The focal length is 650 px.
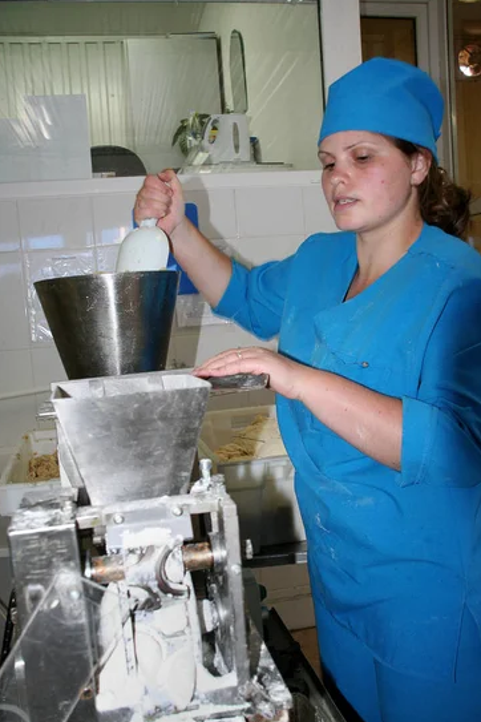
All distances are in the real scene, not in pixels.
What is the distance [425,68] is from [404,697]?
2.67 meters

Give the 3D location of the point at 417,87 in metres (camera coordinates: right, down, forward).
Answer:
(0.30, -0.47, 1.12)

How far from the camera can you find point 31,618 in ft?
1.93

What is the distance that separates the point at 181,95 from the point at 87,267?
0.79m

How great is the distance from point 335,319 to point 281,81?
1.68 m

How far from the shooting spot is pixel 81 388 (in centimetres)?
80

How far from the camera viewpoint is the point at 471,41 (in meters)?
2.90

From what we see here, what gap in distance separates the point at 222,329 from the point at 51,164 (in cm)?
80

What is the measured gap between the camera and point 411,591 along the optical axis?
103 centimetres

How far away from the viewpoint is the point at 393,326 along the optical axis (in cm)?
102

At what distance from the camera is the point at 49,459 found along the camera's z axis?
1771 millimetres

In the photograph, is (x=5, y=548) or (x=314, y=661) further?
(x=314, y=661)

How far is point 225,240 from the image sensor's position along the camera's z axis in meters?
2.27

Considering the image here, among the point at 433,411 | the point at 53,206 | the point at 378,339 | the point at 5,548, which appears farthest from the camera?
the point at 53,206

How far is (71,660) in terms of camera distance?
0.60 metres

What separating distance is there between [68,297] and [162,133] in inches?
67.9

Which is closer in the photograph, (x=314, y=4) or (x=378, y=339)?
(x=378, y=339)

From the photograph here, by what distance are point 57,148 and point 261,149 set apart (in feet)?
2.46

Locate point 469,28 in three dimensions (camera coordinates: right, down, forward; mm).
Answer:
(1010, -1463, 2897)

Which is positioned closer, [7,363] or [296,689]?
[296,689]

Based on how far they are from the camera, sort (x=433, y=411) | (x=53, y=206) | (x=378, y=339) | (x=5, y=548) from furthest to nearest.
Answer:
(x=53, y=206), (x=5, y=548), (x=378, y=339), (x=433, y=411)

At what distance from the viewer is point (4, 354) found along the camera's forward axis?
2.17 metres

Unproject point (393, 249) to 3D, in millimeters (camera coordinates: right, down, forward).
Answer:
(269, -195, 1144)
